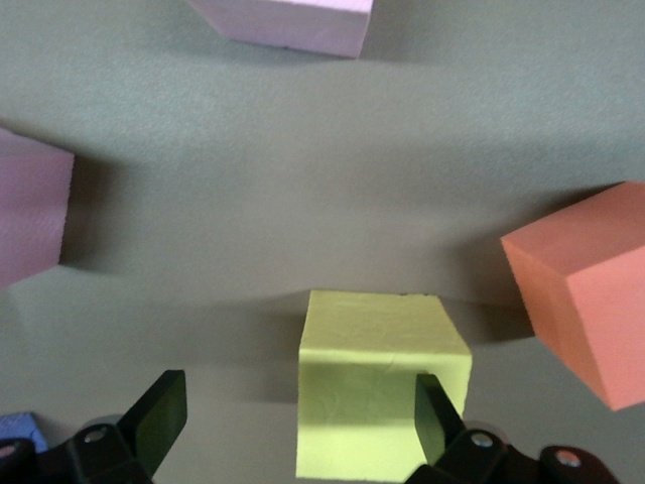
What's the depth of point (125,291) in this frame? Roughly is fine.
0.20 metres
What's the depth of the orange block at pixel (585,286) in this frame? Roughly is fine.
0.13 metres
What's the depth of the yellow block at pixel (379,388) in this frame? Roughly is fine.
0.15 metres
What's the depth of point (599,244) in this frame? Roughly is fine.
0.14 metres
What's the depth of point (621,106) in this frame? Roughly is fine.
0.17 metres
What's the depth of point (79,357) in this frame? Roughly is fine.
0.22 metres
